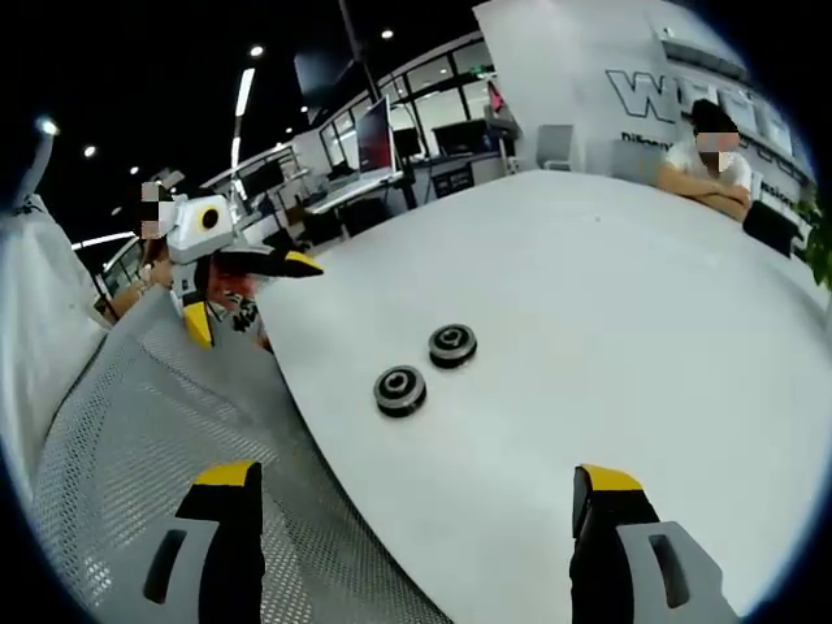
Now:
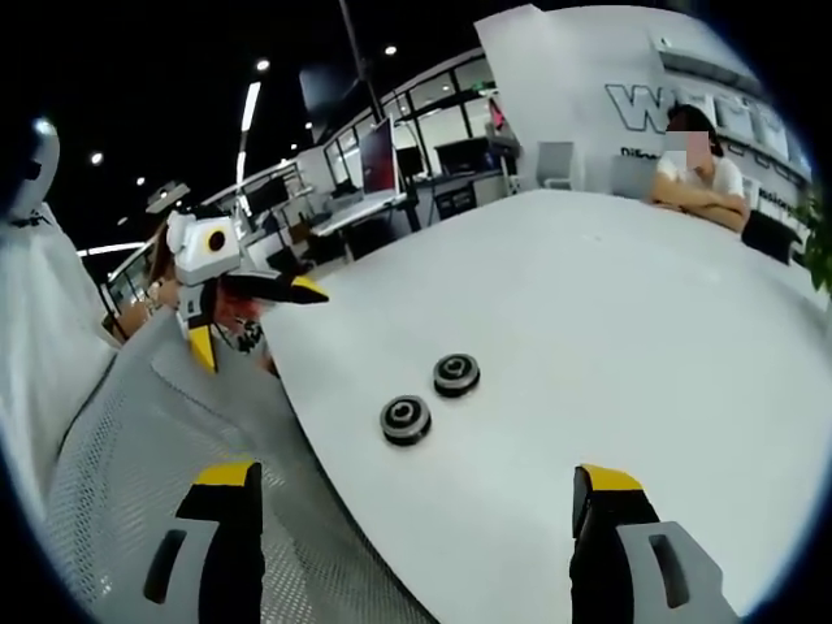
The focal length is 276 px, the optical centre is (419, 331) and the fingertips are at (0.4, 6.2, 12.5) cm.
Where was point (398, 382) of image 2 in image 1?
[393, 354]
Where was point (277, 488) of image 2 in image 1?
[272, 465]
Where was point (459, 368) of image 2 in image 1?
[455, 338]
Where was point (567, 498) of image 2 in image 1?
[567, 496]
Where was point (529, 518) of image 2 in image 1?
[528, 498]
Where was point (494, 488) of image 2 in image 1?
[492, 462]
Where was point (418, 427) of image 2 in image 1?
[412, 398]
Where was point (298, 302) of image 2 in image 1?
[292, 276]
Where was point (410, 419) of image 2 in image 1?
[404, 389]
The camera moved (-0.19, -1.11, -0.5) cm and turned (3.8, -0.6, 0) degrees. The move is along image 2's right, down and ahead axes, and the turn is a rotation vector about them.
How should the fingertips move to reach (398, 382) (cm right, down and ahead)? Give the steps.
Match in image 1: (393, 354)
Lens distortion: small
Without the rotation = (393, 354) rotated by (-3.8, 0.6, 0) degrees = (396, 373)
Shift in y = 373 - 382 = -9 px, too small to triangulate
Estimated depth: about 27.8 cm
Right of the camera: about -2.1 cm
Down from the camera: about 5.3 cm
Offset = (right, down, depth) - fingertips = (-2.1, 5.3, 27.8) - (0.4, 6.2, 12.5) = (-2.5, -0.9, 15.3) cm
Would closing now pinch that exact spot? no
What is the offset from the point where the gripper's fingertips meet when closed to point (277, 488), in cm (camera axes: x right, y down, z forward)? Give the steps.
Match in image 1: (272, 465)
Lens distortion: too large to triangulate
Estimated depth: about 18.9 cm
Right of the camera: about -12.4 cm
Down from the camera: about 13.7 cm
Offset = (right, down, depth) - fingertips = (-12.4, 13.7, 18.9) - (0.4, 6.2, 12.5) = (-12.8, 7.5, 6.4) cm
Would closing now pinch that exact spot? no
